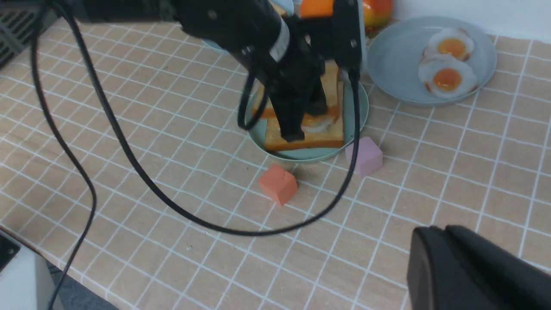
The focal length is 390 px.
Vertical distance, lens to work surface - 46 cm
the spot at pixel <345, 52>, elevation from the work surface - 17 cm
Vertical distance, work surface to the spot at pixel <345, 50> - 17 cm
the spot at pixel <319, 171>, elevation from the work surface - 0 cm
